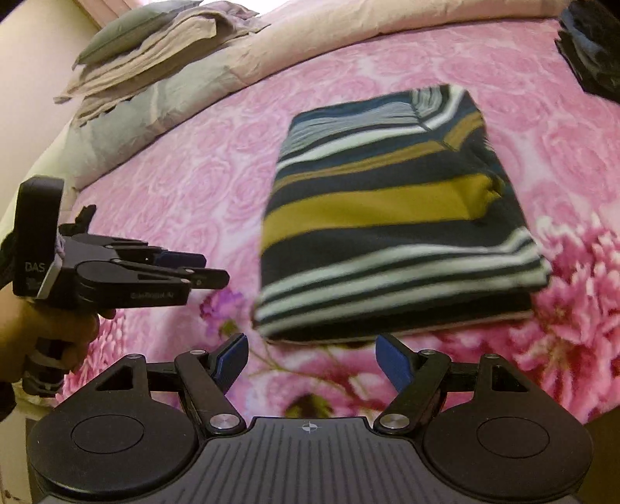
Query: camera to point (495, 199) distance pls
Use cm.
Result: 18.2
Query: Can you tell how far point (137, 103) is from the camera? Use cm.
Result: 62.7
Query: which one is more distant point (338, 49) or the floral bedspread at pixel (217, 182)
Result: point (338, 49)
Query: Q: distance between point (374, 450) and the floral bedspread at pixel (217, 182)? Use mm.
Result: 444
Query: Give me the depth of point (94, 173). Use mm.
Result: 728
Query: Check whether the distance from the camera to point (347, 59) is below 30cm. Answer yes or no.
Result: No.
